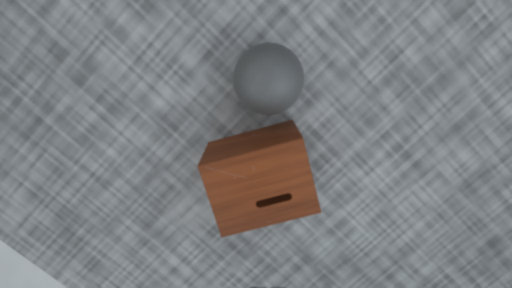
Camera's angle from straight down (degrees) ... 15
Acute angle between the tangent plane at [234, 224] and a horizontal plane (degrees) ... 0
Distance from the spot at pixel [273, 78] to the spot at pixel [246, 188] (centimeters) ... 6.2
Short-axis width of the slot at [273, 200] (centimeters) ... 0.5
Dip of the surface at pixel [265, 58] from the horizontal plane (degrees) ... 37
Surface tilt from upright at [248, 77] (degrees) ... 55
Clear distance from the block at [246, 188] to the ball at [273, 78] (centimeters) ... 1.1
